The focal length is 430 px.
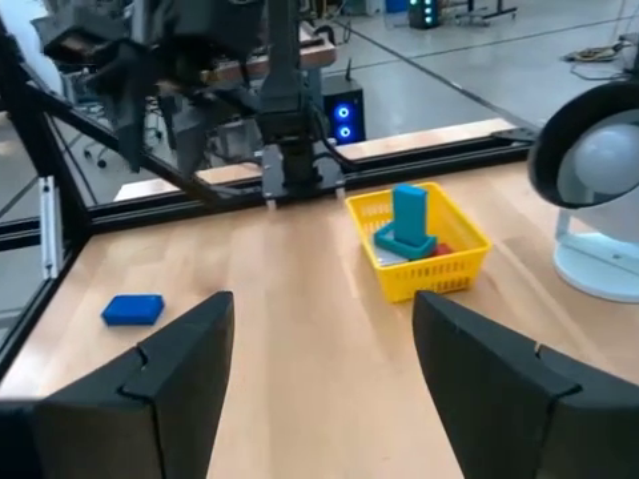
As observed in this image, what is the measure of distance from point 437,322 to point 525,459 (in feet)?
0.10

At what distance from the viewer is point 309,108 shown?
594 mm

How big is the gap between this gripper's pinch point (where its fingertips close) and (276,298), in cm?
37.5

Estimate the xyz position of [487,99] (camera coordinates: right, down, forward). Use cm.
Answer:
(126.9, -106.8, 336.1)

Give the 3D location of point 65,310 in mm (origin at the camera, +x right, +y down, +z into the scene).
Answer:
(-311, 87, 505)

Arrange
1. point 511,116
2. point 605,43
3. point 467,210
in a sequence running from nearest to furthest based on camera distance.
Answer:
point 467,210, point 511,116, point 605,43

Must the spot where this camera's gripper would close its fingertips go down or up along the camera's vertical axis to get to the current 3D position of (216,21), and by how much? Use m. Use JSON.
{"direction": "up", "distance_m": 0.186}

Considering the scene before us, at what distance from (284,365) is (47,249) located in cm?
40.8

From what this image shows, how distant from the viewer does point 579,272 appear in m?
0.44

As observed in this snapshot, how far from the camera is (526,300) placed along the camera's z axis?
0.43 meters

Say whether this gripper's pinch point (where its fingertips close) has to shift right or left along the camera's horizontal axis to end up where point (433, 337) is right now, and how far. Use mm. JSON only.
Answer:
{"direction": "right", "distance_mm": 22}

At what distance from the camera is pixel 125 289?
52.7 cm

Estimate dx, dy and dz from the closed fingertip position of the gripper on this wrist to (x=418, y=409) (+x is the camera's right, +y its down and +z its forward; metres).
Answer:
(0.075, 0.116, 0.236)

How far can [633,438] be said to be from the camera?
0.05m

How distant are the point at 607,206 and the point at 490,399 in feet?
1.10

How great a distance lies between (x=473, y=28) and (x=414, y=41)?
0.75 meters

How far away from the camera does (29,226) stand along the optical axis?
673 millimetres

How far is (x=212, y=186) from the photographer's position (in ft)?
2.15

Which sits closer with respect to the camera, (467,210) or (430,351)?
(430,351)

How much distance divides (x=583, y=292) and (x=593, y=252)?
0.164 ft

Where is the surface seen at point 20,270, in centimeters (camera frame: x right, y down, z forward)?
(-159.2, 16.7, 217.0)

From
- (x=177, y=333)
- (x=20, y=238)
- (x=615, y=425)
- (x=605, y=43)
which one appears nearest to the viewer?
(x=615, y=425)

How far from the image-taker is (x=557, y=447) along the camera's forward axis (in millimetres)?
60

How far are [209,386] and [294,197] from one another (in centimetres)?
57.6

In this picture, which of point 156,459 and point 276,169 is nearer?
point 156,459

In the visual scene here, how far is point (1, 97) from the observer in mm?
531

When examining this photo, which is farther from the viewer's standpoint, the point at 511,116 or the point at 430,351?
the point at 511,116
